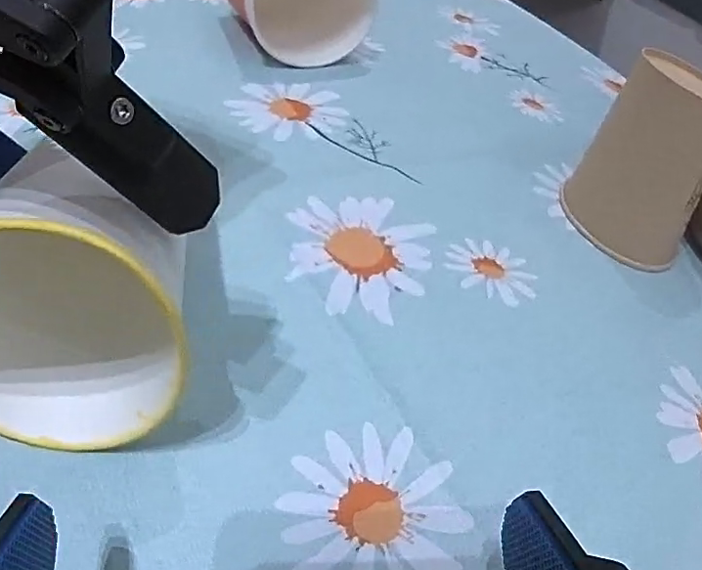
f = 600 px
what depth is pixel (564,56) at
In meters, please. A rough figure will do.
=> Roughly 0.45 m.
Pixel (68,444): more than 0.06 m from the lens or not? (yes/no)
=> Yes.
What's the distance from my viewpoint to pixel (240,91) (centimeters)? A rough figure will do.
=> Roughly 30 cm.
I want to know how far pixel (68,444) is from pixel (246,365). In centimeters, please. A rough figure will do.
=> Roughly 6 cm.
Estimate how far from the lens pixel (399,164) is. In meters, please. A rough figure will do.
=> Roughly 0.28 m.
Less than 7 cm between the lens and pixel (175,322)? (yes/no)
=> No.
